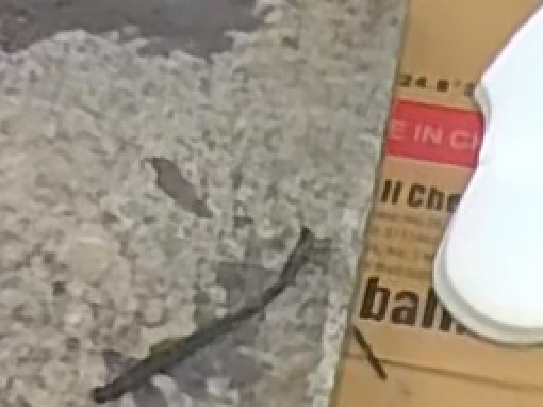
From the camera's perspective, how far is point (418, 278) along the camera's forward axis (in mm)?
465

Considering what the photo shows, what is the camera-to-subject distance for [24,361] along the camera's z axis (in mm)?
428

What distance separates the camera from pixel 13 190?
47.2cm

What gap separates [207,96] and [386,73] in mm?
71

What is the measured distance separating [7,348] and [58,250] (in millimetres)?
41

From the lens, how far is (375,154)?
1.549 feet

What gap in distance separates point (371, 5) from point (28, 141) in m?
0.147

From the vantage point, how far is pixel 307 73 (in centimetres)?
49.4

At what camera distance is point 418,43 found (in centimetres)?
53.0

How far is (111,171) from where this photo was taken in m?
0.474

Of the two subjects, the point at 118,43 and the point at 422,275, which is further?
the point at 118,43

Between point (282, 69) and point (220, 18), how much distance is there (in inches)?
1.51

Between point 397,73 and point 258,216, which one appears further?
point 397,73

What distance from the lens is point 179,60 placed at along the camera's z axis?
1.652ft

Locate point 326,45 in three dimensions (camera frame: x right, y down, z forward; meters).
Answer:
(0.022, -0.063, 0.500)

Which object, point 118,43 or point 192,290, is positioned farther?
point 118,43

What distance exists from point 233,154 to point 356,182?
0.157 feet

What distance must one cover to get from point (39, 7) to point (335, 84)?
131 millimetres

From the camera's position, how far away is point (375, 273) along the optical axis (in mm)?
465

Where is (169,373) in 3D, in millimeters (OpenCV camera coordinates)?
(-34, 56, 422)

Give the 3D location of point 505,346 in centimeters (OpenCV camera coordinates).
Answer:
(8.3, 5.1, 44.3)
